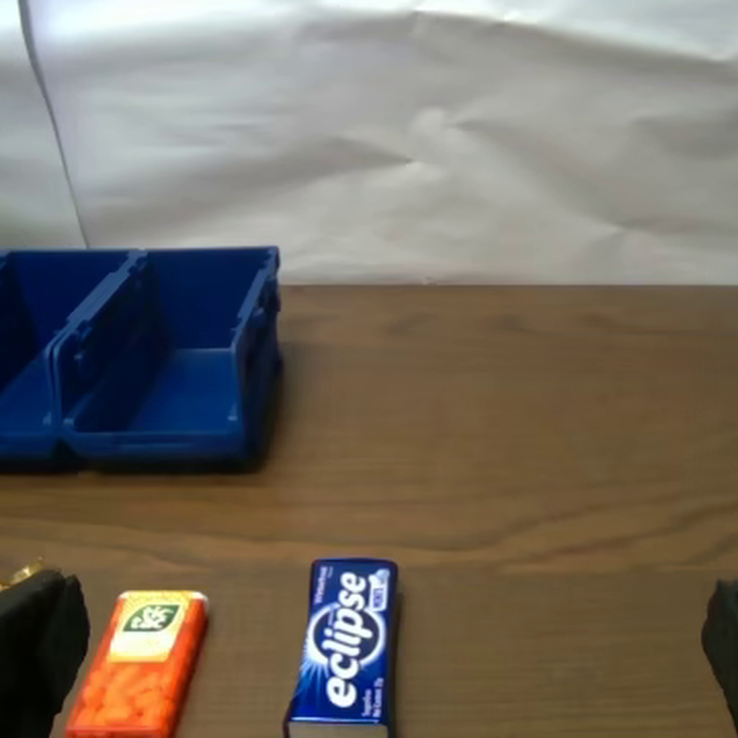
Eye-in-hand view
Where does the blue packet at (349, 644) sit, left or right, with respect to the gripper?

Left

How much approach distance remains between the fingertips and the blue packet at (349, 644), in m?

0.106 m

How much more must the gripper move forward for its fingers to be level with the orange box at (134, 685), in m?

0.092 m

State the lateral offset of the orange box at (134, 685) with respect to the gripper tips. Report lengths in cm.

Left by 10.4 cm

